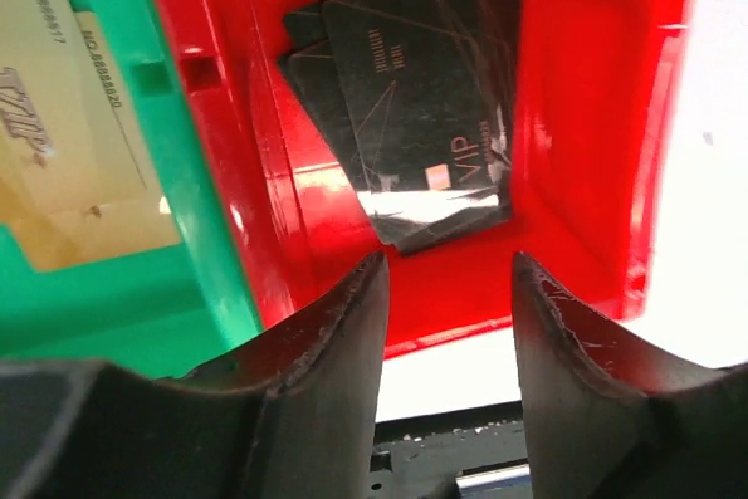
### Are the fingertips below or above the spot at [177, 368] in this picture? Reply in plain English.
In the picture, the fingertips are above the spot at [177, 368].

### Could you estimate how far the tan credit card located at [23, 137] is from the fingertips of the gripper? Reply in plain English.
Roughly 146 mm.

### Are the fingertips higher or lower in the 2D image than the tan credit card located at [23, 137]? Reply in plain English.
In the 2D image, the fingertips appear lower than the tan credit card located at [23, 137].

